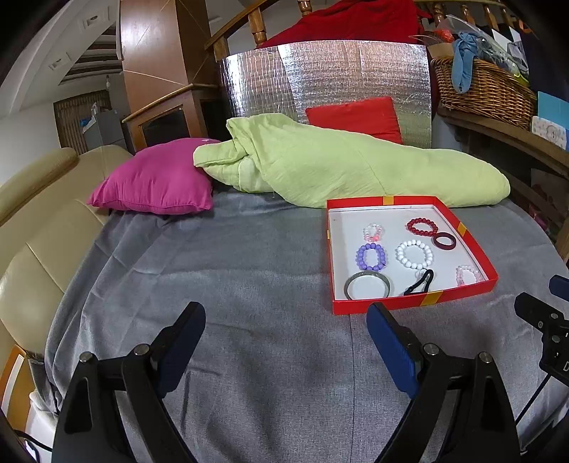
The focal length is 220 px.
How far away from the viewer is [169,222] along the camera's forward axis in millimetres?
578

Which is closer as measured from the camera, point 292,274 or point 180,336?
point 180,336

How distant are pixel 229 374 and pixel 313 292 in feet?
0.529

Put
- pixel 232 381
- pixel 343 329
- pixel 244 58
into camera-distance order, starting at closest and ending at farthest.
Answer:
1. pixel 232 381
2. pixel 343 329
3. pixel 244 58

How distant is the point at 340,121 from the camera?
828 mm

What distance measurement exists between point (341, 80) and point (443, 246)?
87.9 centimetres

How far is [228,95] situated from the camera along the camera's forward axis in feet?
2.866

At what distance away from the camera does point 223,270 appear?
374mm

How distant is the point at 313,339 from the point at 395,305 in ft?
0.370

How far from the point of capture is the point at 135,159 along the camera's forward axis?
51.8 cm

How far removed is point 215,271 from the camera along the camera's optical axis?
0.375 meters

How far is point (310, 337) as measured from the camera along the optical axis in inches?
9.71

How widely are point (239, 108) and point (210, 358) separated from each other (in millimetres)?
1059

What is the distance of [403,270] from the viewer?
294 millimetres

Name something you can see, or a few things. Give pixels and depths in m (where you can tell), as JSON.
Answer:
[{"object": "shallow red box", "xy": [388, 303]}, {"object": "beige sofa", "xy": [31, 228]}, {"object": "magenta pillow", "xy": [156, 178], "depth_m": 0.503}]

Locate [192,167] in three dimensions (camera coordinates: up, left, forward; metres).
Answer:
(0.205, 0.245, 0.525)

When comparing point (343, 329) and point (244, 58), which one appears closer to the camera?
point (343, 329)

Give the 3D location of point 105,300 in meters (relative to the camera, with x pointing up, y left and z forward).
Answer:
(-0.125, 0.399, 0.354)
